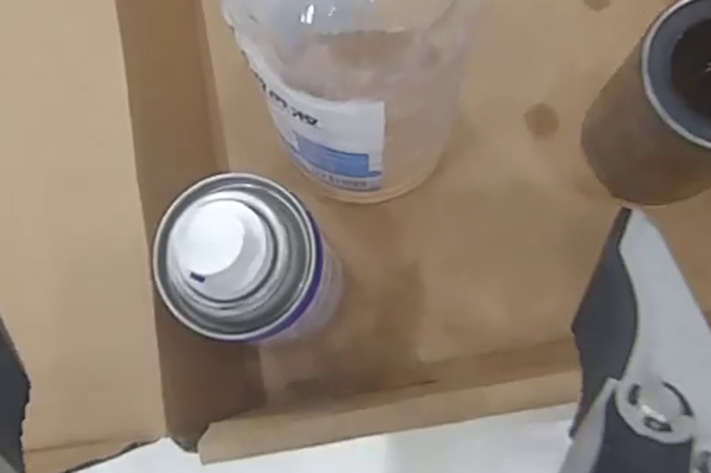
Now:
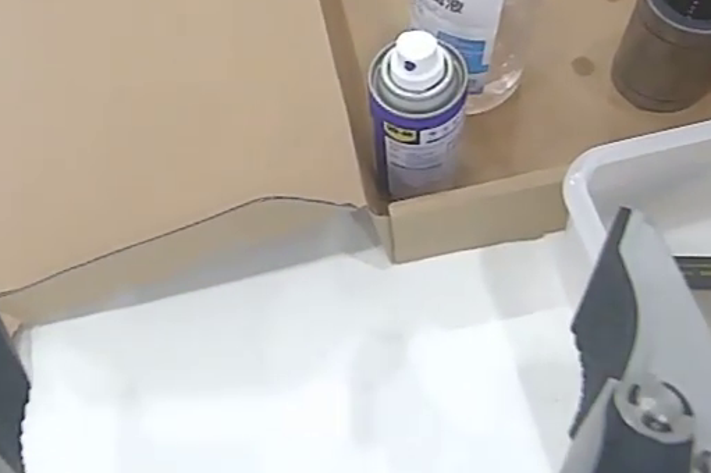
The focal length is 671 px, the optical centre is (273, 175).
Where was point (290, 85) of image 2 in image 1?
[71, 200]
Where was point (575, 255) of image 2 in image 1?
[500, 433]
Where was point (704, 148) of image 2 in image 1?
hidden
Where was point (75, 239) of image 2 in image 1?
out of view
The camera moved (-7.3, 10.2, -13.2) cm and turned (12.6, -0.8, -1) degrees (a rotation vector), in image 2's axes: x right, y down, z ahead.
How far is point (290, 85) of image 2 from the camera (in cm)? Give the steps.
In image 1: (71, 200)
Lens distortion: small
Corrected for the turn = (71, 200) rotated by (-12.6, 0.8, 1) degrees = (73, 347)
Parallax in y = 347 − 85 = 262 px
Pixels from centre = 347 − 175 = 172 px
Depth = (focal length × move down − pixels from centre × move ahead) / parallax = (671 × 10.2 − 172 × (-13.2)) / 262 = (6844.2 − (-2270.4)) / 262 = 9114.6 / 262 = 34.8 cm
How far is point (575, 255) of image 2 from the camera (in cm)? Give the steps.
In image 1: (500, 433)
Lens distortion: small
Corrected for the turn = (500, 433) rotated by (-12.6, 0.8, 1) degrees = (533, 628)
Parallax in y = 628 − 255 = 373 px
Pixels from centre = 628 − 175 = 453 px
Depth = (focal length × move down − pixels from centre × move ahead) / parallax = (671 × 10.2 − 453 × (-13.2)) / 373 = (6844.2 − (-5979.6)) / 373 = 12823.8 / 373 = 34.4 cm
